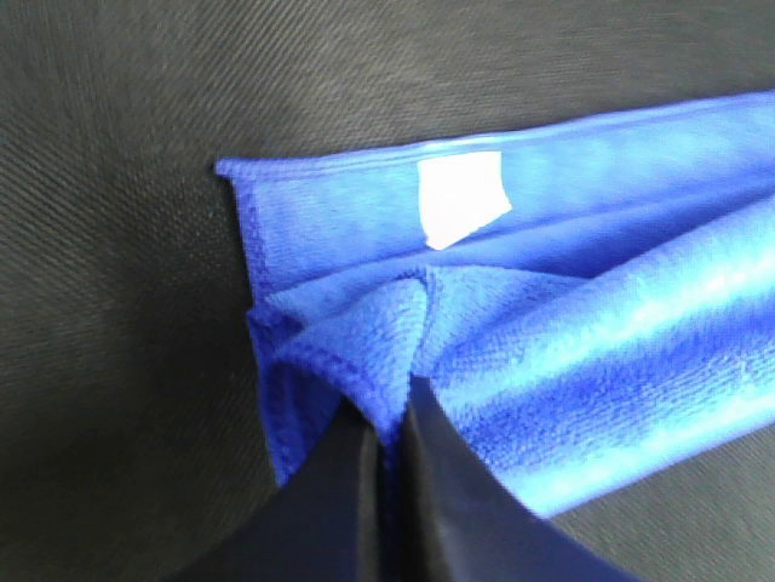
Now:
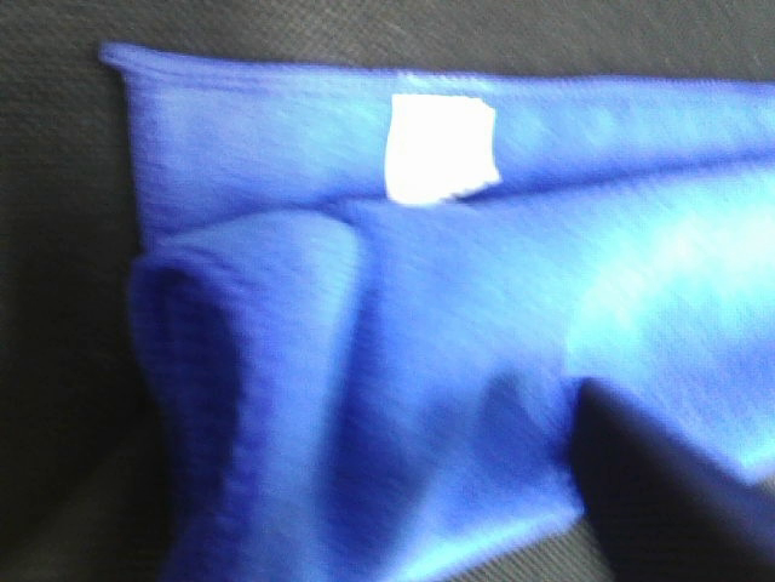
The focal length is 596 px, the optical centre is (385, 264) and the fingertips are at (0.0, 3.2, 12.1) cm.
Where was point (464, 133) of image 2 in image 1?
[482, 178]
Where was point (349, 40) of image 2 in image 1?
[382, 126]
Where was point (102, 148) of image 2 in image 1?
[221, 230]
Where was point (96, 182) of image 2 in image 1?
[219, 254]
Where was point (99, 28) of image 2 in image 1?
[211, 150]
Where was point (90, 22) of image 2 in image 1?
[205, 147]
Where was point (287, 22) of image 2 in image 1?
[335, 122]
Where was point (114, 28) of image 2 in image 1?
[220, 148]
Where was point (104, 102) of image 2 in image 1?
[221, 199]
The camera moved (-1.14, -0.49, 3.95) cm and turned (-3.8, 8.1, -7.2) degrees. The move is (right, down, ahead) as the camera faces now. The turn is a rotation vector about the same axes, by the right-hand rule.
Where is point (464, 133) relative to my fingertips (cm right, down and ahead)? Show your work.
In image 1: (482, 178)
Lens distortion: small
Corrected for the turn = (482, 178) rotated by (3.8, -8.1, 7.2) degrees = (410, 146)
Shift in x = 410 - 464 = -54 px
Pixels from centre = 410 - 385 = 25 px
Depth = (focal length * move right - pixels from centre * move ahead) / shift = (596 * (-1.14) - 25 * 3.95) / (-54) = (-679.44 - 98.75) / (-54) = -778.19 / (-54) = 14.4 cm
Right of the camera = (x - centre x) * depth / focal length = (464 - 385) * 14.4 / 596 = 1.9 cm
Down from the camera = (y - centre y) * depth / focal length = (133 - 264) * 14.4 / 596 = -3.2 cm
From the fingertips = (right, down, depth) - fingertips = (1.9, -3.2, 14.4) - (0.0, 3.2, 12.1) = (1.9, -6.4, 2.3) cm
Between the fingers? no
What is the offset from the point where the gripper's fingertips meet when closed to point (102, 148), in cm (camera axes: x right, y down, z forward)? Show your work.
In image 1: (221, 230)
Lens distortion: small
Corrected for the turn = (221, 230) rotated by (3.8, -8.1, 7.2) degrees = (133, 160)
Shift in x = 133 - 102 = 31 px
Pixels from centre = 133 - 385 = -252 px
Depth = (focal length * move right - pixels from centre * move ahead) / shift = (596 * (-1.14) - (-252) * 3.95) / 31 = (-679.44 - (-995.4)) / 31 = 315.96 / 31 = 10.2 cm
Right of the camera = (x - centre x) * depth / focal length = (102 - 385) * 10.2 / 596 = -4.8 cm
Down from the camera = (y - centre y) * depth / focal length = (148 - 264) * 10.2 / 596 = -2.0 cm
From the fingertips = (right, down, depth) - fingertips = (-4.8, -2.0, 10.2) - (0.0, 3.2, 12.1) = (-4.8, -5.2, -1.9) cm
Between the fingers? no
